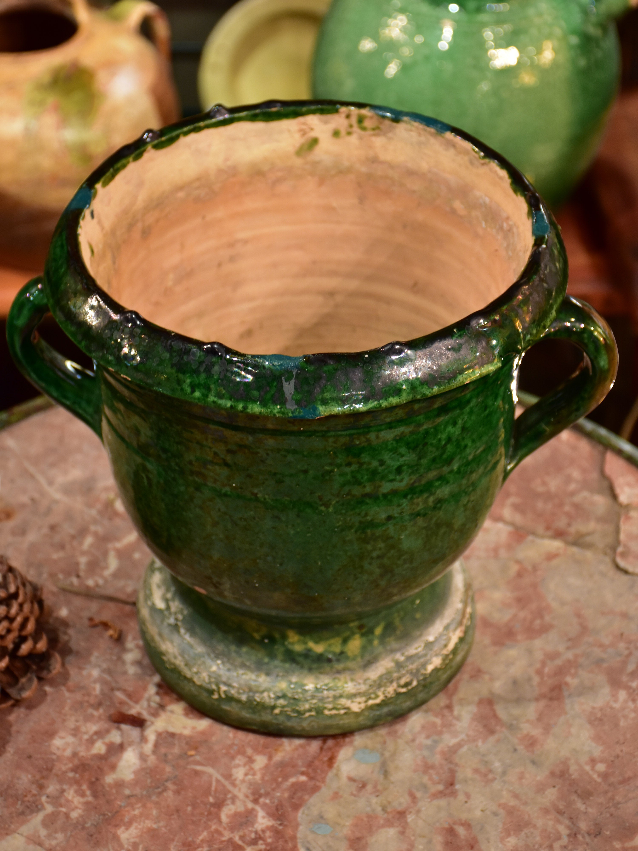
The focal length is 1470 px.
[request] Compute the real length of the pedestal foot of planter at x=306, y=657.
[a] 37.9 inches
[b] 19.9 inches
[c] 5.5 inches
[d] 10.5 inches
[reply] [c] 5.5 inches
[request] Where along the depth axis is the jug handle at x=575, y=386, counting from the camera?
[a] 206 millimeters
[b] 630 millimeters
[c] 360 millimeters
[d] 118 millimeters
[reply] [b] 630 millimeters
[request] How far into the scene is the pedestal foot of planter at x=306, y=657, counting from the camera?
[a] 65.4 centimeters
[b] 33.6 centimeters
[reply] [a] 65.4 centimeters
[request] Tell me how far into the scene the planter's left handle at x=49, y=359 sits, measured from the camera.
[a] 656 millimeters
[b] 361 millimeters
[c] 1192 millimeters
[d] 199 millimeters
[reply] [a] 656 millimeters
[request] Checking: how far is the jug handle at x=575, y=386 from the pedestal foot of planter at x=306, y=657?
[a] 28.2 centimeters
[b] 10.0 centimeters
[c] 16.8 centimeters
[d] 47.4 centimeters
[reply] [c] 16.8 centimeters
